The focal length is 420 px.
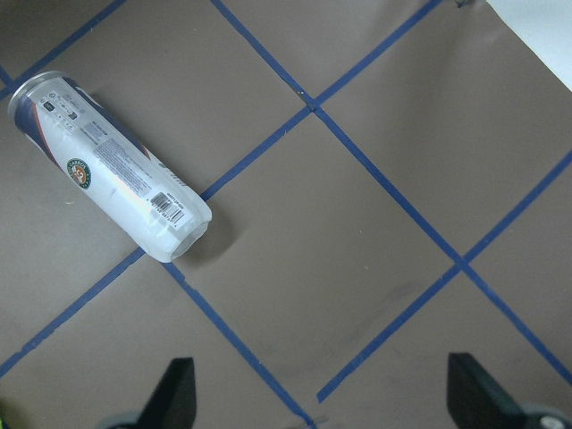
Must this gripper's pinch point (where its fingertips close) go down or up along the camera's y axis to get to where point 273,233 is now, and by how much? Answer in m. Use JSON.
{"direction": "up", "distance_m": 0.038}

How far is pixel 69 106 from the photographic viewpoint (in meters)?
0.39

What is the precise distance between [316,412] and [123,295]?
239mm

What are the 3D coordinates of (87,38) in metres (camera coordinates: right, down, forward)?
(-0.229, -0.203, 0.473)

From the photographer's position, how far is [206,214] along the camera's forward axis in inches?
15.87

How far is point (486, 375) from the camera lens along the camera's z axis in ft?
0.41

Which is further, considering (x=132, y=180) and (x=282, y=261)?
(x=282, y=261)

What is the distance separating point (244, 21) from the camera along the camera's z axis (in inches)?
18.89

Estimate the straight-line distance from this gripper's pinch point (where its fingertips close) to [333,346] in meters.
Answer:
0.30

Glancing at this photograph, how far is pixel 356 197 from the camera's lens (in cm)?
46.1

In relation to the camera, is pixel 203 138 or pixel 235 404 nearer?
pixel 235 404

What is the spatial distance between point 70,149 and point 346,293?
311mm

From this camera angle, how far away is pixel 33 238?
1.467 feet

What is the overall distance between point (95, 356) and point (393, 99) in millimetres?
430

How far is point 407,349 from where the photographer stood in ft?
1.46

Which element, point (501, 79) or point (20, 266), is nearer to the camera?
point (20, 266)

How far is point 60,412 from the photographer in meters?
0.43

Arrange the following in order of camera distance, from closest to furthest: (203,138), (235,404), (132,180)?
1. (132,180)
2. (235,404)
3. (203,138)

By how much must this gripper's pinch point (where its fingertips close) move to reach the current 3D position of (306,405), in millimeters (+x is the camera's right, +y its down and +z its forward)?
(8, 142, 276)

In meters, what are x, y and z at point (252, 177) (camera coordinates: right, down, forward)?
(-0.038, -0.043, 0.461)

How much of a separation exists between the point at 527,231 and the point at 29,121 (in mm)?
530

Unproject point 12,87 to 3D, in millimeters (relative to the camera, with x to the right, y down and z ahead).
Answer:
(-309, -145, 465)

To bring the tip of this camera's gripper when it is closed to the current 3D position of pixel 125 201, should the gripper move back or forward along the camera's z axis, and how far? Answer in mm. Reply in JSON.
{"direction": "forward", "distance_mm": 223}

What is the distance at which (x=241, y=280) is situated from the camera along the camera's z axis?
44.9 centimetres

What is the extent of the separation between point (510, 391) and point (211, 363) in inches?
12.67

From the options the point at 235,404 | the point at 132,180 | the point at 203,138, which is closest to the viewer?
the point at 132,180

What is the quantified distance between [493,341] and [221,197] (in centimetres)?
33.5
